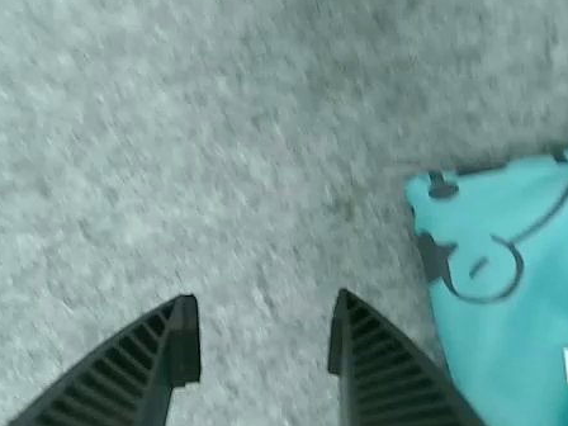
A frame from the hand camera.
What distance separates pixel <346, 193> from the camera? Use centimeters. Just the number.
23.6
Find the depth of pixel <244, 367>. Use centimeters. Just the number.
25.0
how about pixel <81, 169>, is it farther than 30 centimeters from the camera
no
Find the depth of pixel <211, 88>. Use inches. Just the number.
8.7
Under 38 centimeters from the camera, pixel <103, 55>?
yes
